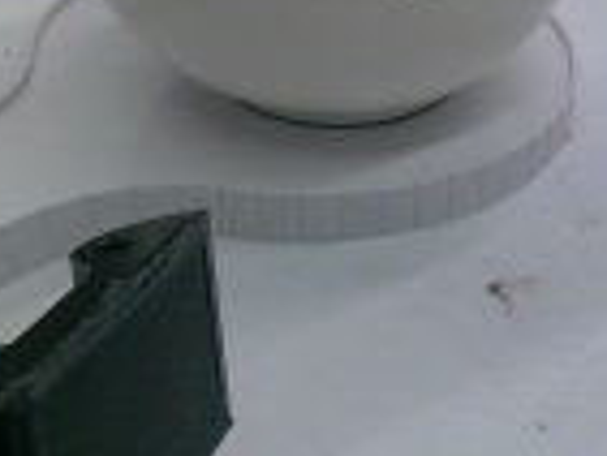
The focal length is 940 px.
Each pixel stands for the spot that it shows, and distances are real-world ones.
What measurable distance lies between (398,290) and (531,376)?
0.041 meters

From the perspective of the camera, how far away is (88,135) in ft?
0.853

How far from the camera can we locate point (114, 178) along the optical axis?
24.4 cm

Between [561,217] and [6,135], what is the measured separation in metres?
0.148

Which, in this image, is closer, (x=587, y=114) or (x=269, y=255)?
(x=269, y=255)

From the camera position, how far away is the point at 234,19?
0.219 m

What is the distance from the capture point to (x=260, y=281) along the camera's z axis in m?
0.233

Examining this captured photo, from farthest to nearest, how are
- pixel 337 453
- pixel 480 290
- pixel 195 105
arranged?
pixel 195 105, pixel 480 290, pixel 337 453

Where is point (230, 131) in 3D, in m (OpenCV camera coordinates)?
(-0.018, -0.026, 0.260)

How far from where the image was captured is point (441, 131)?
0.261m

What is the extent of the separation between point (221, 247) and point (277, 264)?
0.016 m

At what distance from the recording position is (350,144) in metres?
0.256

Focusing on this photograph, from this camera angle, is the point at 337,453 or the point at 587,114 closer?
the point at 337,453

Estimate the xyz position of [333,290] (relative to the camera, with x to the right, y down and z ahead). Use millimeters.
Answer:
(8, 15, 230)

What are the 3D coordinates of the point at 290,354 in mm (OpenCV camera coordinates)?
(-2, 29, 214)

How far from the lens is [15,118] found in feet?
0.879

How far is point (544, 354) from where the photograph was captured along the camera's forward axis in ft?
0.689

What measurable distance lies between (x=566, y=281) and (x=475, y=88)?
7.7cm

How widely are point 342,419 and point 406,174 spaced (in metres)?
0.074

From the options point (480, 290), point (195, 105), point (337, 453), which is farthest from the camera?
point (195, 105)

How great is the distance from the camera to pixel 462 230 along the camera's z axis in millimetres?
247

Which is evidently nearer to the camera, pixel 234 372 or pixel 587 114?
pixel 234 372
